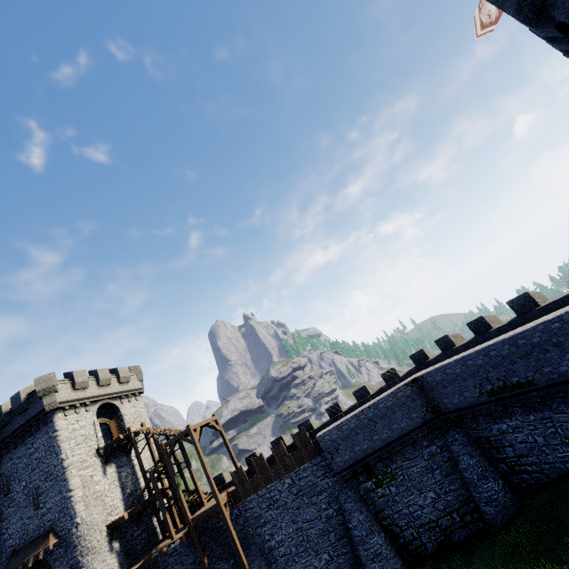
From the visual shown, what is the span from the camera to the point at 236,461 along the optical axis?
83.2ft

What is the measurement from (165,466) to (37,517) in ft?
33.5

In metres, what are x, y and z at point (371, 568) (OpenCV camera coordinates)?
(5.26, 17.22, 17.25)

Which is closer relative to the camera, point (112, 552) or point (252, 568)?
point (252, 568)

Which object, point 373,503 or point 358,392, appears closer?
point 373,503

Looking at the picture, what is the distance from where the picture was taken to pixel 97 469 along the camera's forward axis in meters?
25.2

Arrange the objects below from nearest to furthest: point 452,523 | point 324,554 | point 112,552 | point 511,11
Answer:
point 511,11, point 452,523, point 324,554, point 112,552

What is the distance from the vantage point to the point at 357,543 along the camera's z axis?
18.1 metres

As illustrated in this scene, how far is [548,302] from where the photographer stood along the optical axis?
15805 millimetres

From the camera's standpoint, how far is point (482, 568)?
13305 millimetres

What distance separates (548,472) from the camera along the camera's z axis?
14844 millimetres

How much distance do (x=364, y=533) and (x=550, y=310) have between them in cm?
1741

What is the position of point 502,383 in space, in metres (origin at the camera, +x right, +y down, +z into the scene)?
(11.50, 5.22, 14.98)

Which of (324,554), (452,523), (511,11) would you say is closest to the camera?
(511,11)

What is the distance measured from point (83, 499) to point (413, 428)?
1039 inches

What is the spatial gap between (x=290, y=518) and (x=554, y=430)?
17432 millimetres

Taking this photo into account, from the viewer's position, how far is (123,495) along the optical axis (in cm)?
2569

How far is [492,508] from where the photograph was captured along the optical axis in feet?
52.0

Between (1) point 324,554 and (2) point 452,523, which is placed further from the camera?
(1) point 324,554

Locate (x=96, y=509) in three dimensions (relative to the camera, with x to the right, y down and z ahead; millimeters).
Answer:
(-15222, 18245, 23031)

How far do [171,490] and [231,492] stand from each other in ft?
21.3

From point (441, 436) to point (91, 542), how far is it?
1058 inches

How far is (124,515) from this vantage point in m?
22.4
